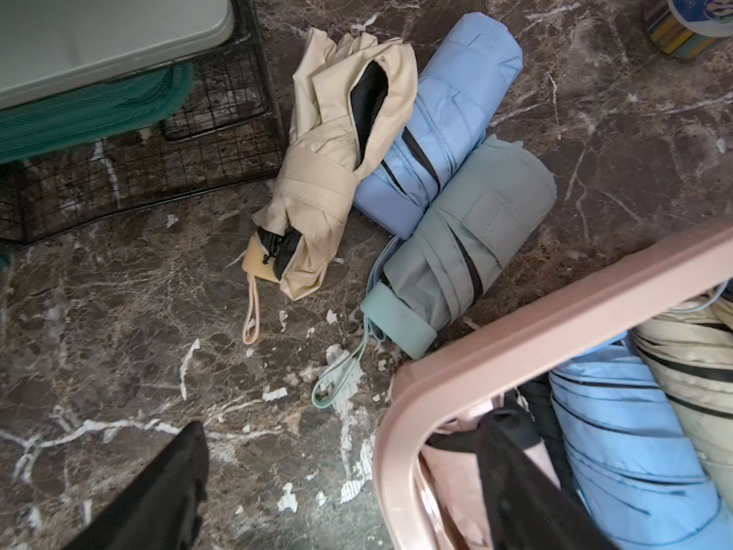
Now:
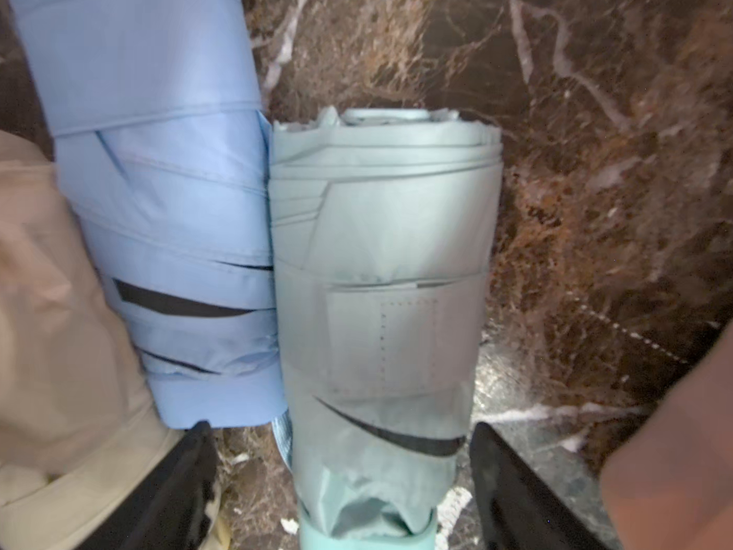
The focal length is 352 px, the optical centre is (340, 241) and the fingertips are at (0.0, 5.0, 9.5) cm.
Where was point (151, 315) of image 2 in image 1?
[406, 151]
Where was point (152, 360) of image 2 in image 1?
[382, 169]
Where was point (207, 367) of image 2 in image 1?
[403, 188]
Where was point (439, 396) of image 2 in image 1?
[494, 258]
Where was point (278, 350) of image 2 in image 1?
[430, 205]
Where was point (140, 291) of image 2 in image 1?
[411, 139]
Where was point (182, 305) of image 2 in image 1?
[421, 157]
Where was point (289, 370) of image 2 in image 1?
[434, 212]
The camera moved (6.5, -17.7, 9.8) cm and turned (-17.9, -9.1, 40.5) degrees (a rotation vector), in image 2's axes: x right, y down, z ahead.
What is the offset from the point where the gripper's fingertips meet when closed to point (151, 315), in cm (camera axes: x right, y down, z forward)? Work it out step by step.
Same point in image 1: (406, 151)
Lens distortion: small
Corrected for the turn = (406, 151) rotated by (17.9, 9.1, -40.5) degrees = (344, -25)
Shift in y = -25 - 315 = -340 px
Pixels from centre = -25 - 241 = -266 px
Depth = (focal length * move down - pixels from centre * move ahead) / shift = (352 * (-17.7) - (-266) * 9.8) / (-340) = (-6230.4 - (-2606.8)) / (-340) = -3623.6 / (-340) = 10.7 cm
Right of the camera = (x - centre x) * depth / focal length = (151 - 340) * 10.7 / 352 = -5.7 cm
Down from the camera = (y - centre y) * depth / focal length = (315 - 241) * 10.7 / 352 = 2.2 cm
From the fingertips = (right, down, depth) - fingertips = (-5.7, 2.2, 10.7) - (0.0, 5.0, 9.5) = (-5.7, -2.8, 1.2) cm
Would the fingertips close on that exact spot? no
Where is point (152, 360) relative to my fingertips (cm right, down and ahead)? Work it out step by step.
Same point in image 1: (382, 169)
Lens distortion: small
Corrected for the turn = (382, 169) rotated by (17.9, 9.1, -40.5) degrees = (337, 16)
Shift in y = 16 - 360 = -344 px
Pixels from centre = 16 - 241 = -225 px
Depth = (focal length * move down - pixels from centre * move ahead) / shift = (352 * (-17.7) - (-225) * 9.8) / (-344) = (-6230.4 - (-2205)) / (-344) = -4025.4 / (-344) = 11.7 cm
Right of the camera ≈ -6.2 cm
Down from the camera ≈ 3.7 cm
From the fingertips = (right, down, depth) - fingertips = (-6.2, 3.7, 11.7) - (0.0, 5.0, 9.5) = (-6.2, -1.3, 2.2) cm
Would the fingertips close on that exact spot? no
